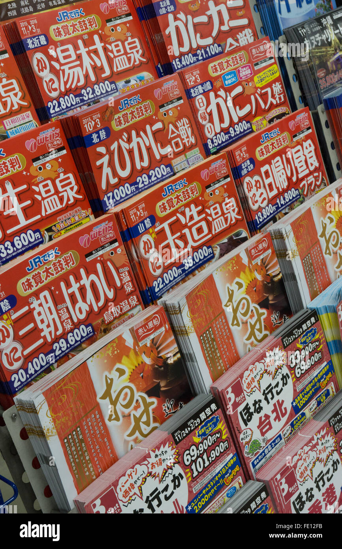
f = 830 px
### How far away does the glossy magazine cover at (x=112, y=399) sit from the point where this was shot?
about 43.4 inches

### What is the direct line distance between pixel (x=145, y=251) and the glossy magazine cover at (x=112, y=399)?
about 8.5 inches

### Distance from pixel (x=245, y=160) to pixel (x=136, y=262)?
about 10.4 inches

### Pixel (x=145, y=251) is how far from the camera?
about 46.4 inches

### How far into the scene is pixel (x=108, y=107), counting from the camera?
about 46.0 inches

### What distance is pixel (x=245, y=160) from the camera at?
about 51.3 inches

